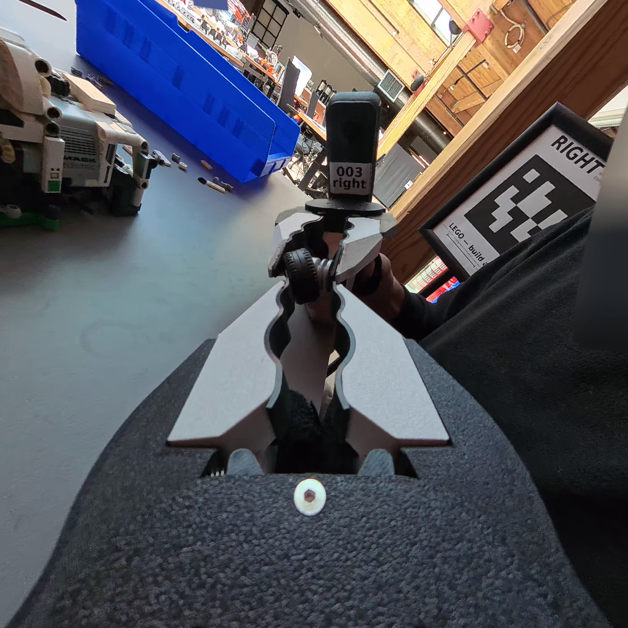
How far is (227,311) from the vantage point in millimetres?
219

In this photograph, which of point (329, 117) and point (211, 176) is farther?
point (211, 176)

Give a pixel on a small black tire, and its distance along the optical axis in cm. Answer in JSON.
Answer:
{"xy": [301, 277], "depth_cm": 13.7}

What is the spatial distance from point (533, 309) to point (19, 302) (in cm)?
35.9

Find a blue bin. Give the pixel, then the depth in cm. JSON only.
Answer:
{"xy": [176, 85], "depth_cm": 35.9}

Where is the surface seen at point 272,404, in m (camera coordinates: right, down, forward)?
(-0.011, 0.025, 0.071)

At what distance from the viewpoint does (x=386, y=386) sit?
0.077 meters

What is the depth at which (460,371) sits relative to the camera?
10.27 inches

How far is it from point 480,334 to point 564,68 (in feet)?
2.331

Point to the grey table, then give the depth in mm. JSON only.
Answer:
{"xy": [102, 305], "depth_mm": 159}

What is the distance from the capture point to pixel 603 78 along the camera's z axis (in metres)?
0.554

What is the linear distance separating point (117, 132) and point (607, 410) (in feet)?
1.158

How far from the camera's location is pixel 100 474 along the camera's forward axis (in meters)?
0.057

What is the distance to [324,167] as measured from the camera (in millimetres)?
3231

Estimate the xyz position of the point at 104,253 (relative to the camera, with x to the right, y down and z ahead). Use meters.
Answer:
(-0.146, -0.042, 0.183)

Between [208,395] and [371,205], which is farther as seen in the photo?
[371,205]

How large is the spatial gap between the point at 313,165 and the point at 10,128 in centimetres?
292.1

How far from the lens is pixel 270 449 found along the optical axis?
15.2 cm

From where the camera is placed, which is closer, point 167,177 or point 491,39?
point 167,177

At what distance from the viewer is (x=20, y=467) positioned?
10.0cm
